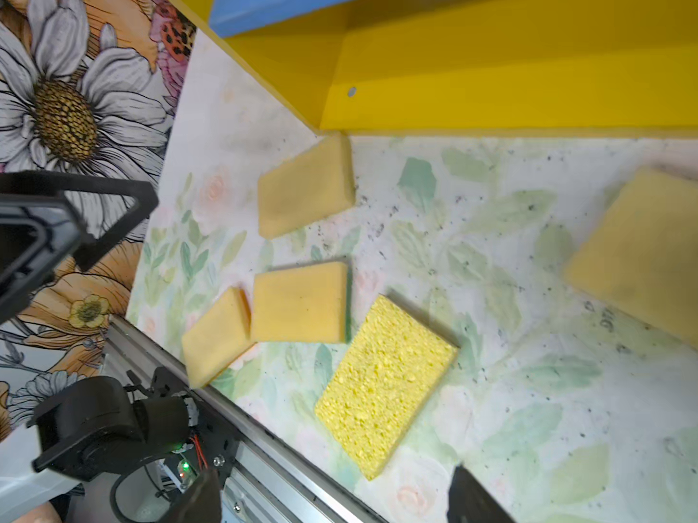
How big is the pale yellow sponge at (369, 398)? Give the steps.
Real span ≈ 11.7 cm
Edges: (340, 443), (419, 323)
Span in the image = √((419 − 340)² + (443 − 323)²) = 144 px
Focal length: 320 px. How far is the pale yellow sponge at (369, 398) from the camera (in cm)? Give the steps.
Distance from the camera = focal length × real span / span in the image = 320 × 11.7 / 144 = 26.0 cm
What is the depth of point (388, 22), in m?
0.305
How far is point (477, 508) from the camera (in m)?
0.073
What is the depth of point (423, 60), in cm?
27.8
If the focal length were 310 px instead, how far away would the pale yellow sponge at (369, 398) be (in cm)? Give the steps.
Distance from the camera = focal length × real span / span in the image = 310 × 11.7 / 144 = 25.2 cm
